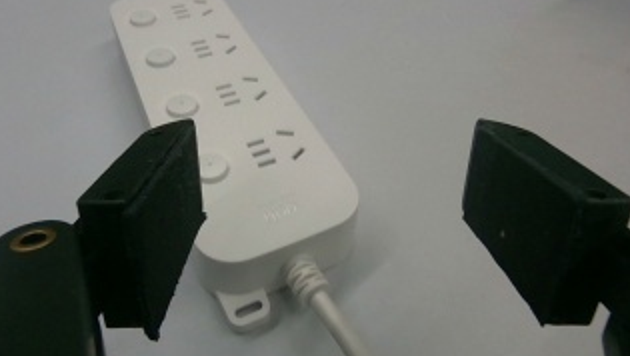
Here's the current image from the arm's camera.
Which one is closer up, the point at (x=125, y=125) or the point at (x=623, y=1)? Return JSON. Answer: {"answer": "point at (x=125, y=125)"}
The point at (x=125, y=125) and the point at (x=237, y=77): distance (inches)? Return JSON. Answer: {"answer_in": 2.7}
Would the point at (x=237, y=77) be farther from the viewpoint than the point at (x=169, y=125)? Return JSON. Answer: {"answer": true}
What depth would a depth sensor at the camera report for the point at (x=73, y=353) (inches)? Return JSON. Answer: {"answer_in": 2.0}
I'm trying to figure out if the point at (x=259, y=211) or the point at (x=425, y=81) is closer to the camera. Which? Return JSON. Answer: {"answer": "point at (x=259, y=211)"}
